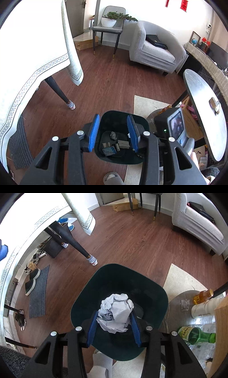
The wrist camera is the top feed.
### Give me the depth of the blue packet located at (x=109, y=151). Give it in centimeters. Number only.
44.2

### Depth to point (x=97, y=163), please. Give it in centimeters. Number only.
43.2

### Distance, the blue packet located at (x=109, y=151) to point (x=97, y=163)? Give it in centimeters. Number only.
13.7

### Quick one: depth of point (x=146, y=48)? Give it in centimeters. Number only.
86.4

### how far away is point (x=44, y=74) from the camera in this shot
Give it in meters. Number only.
0.220

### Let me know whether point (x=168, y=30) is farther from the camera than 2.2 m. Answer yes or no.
No

